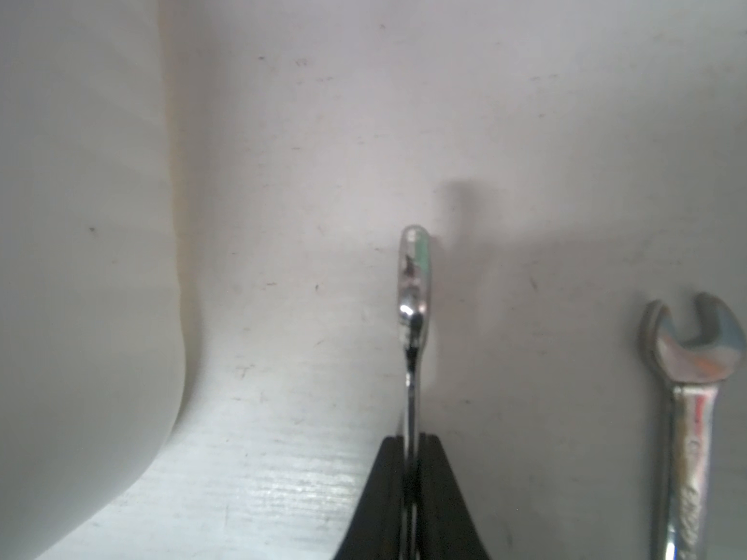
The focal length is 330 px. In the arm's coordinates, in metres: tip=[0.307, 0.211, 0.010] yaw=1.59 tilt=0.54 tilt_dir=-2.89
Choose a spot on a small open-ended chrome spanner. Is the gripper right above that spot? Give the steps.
Small open-ended chrome spanner: pixel (689, 381)
Spot straight below the gripper: (405, 454)
Offset right in the picture ≈ 0.075 m
Offset up in the picture ≈ 0.024 m
Picture right, in the arm's axes = (cos(yaw), sin(yaw)) = (cos(1.59), sin(1.59)) = (-0.019, 1.000)
Picture up, in the arm's axes = (-sin(yaw), cos(yaw)) = (-1.000, -0.019)
Move = offset right × picture right + offset up × picture up = 0.075 × (-0.019, 1.000) + 0.024 × (-1.000, -0.019) = (-0.025, 0.075) m
Goal = tip + move = (0.307, 0.211) + (-0.025, 0.075) = (0.282, 0.286) m
Distance to move = √((-0.025)² + 0.075²) = 0.079 m
Lined up (within 0.02 m)? 0.079 ≥ 0.02, so no
